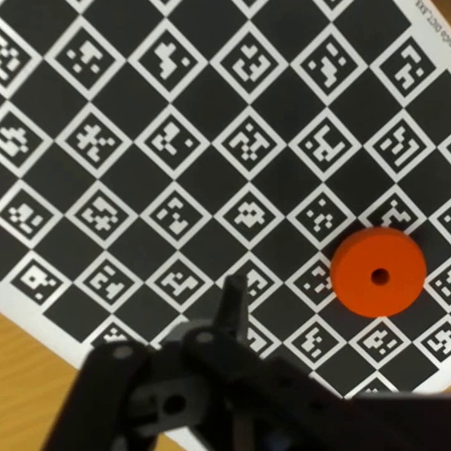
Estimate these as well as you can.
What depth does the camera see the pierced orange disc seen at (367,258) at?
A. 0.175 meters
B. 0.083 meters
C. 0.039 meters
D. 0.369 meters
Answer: A
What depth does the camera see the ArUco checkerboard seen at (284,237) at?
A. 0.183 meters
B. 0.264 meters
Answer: A
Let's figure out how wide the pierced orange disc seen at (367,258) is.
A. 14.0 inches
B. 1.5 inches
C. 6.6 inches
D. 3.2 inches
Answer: B
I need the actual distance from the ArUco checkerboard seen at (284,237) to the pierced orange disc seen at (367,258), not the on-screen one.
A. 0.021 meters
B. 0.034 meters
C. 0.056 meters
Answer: B
